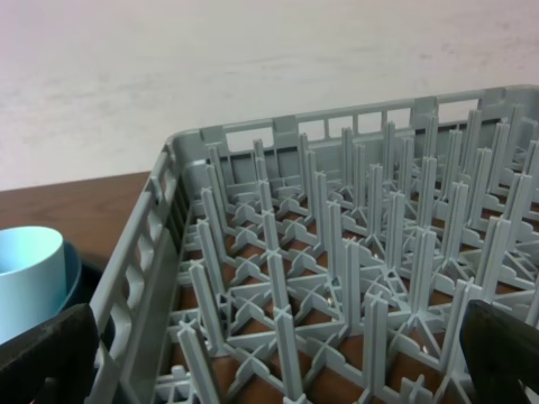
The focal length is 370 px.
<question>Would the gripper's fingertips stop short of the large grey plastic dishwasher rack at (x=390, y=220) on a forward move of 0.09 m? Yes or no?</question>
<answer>Yes</answer>
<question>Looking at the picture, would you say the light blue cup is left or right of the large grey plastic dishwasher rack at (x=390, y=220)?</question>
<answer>Left</answer>
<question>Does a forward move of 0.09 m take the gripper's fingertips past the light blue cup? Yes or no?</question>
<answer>No</answer>
